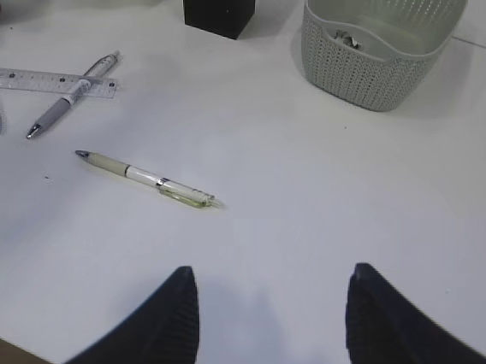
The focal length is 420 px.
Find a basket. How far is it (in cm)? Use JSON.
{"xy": [376, 51], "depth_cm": 41.9}
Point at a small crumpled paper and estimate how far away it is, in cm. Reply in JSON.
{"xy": [346, 37], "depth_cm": 42.1}
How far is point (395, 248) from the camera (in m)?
0.39
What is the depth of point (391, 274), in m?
0.37
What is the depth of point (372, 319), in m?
0.10
